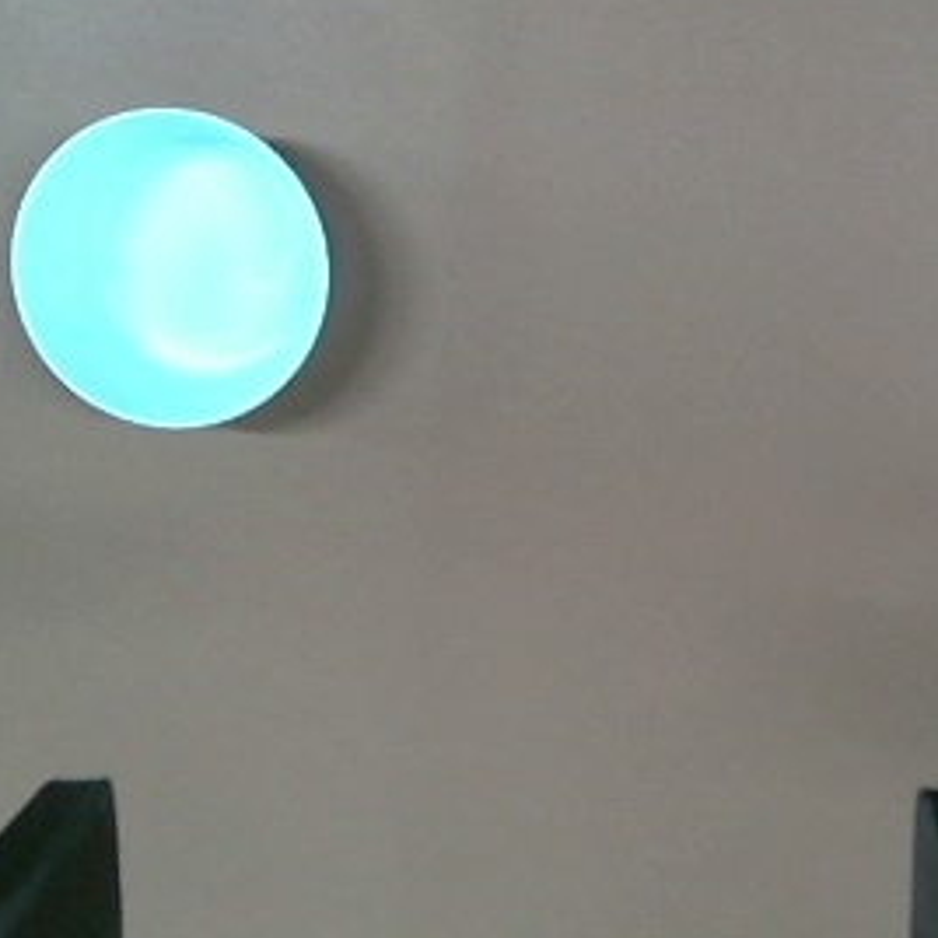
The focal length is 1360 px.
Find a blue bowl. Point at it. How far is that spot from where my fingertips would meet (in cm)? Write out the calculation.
Where the fingertips would meet: pixel (528, 820), depth ≈ 16.4 cm
Blue bowl: pixel (169, 250), depth ≈ 53.7 cm
Forward = object depth − fingertip depth = 53.7 − 16.4 = 37.3 cm
Right of the fingertips ≈ -16.7 cm
Down from the fingertips ≈ -9.0 cm
Straight-line distance = √(forward² + right² + down²) = √(37.3² + (-16.7)² + (-9.0)²) = 41.8 cm
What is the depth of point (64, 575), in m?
0.563
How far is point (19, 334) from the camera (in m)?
0.552
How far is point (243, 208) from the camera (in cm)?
53.4
